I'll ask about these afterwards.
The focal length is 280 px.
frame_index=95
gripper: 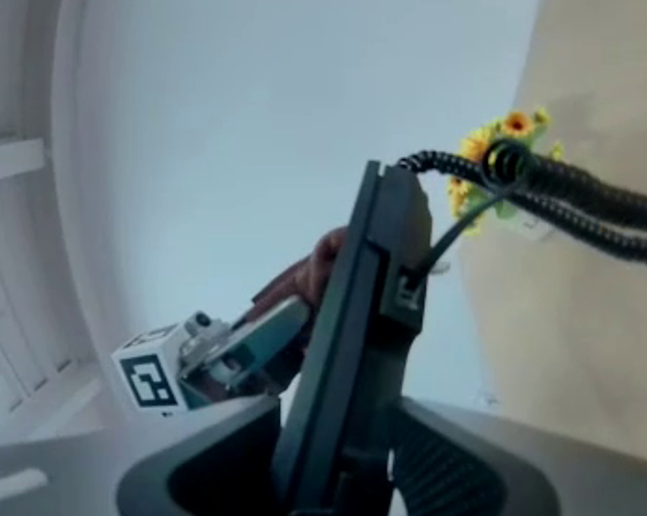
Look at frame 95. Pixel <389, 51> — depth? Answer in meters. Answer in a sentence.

I'd estimate 0.660 metres.

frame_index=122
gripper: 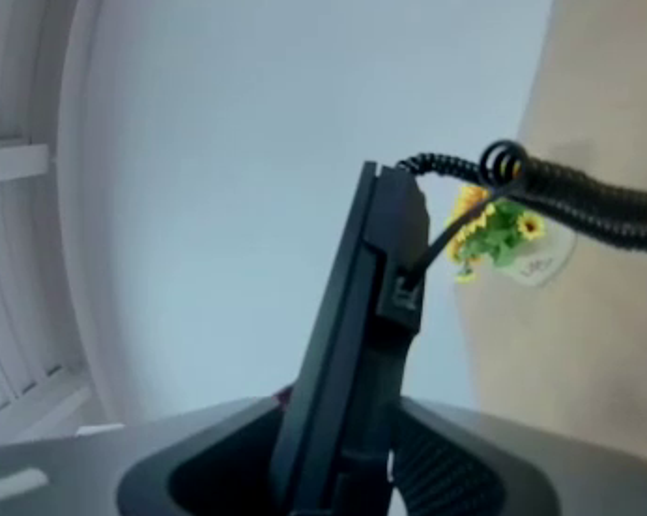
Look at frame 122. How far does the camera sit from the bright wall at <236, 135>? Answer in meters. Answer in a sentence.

I'd say 0.881 metres.

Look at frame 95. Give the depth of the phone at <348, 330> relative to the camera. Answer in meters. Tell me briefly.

About 0.108 metres.

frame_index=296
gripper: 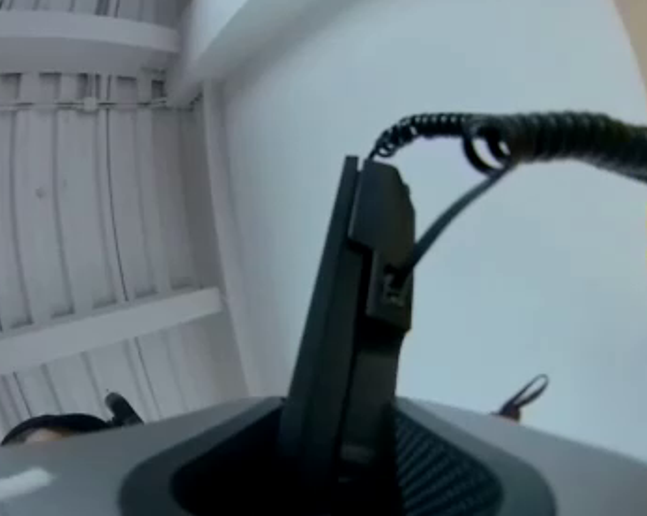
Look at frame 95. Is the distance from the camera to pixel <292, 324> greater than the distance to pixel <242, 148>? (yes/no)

no

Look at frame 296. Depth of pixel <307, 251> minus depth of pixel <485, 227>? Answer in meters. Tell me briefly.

Looks like 0.500 metres.

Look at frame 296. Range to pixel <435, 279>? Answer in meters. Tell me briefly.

0.860 metres, roughly.

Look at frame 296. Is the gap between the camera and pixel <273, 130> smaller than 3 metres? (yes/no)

yes

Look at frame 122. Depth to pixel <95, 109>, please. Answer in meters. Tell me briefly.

1.018 metres from the camera.

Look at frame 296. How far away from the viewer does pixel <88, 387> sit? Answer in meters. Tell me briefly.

Close to 1.281 metres.

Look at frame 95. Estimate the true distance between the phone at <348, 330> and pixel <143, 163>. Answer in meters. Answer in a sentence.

I'd say 1.256 metres.

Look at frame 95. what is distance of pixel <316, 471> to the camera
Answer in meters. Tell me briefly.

Estimated at 0.086 metres.

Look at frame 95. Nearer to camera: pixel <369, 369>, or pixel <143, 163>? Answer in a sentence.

Pixel <369, 369> is closer to the camera.

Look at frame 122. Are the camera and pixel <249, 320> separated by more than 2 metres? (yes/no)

no

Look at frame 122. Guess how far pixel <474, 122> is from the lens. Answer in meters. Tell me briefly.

0.665 metres from the camera.

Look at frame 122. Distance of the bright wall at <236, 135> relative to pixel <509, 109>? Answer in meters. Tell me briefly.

Roughly 0.828 metres in a straight line.

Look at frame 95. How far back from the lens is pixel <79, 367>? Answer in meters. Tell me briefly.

Approximately 1.746 metres.

